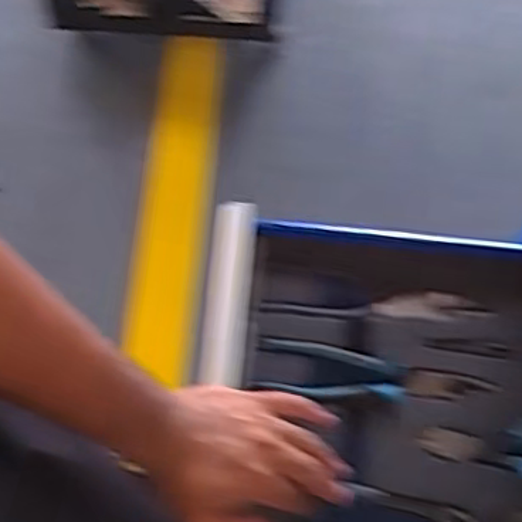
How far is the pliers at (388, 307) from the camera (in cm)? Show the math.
Opposite edges: (259, 306), (488, 307)
Actual span parallel to the image plane ≈ 19.6 cm
Span in the image = √((488 - 259)² + (307 - 306)²) = 229 px
Focal length ≈ 830 px
Depth = focal length · actual span / span in the image = 830 · 19.6 / 229 = 71.0 cm
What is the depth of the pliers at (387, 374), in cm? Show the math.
Opposite edges: (259, 348), (496, 391)
Actual span parallel to the image plane ≈ 19.7 cm
Span in the image = √((496 - 259)² + (391 - 348)²) = 241 px
Depth = focal length · actual span / span in the image = 830 · 19.7 / 241 = 67.8 cm
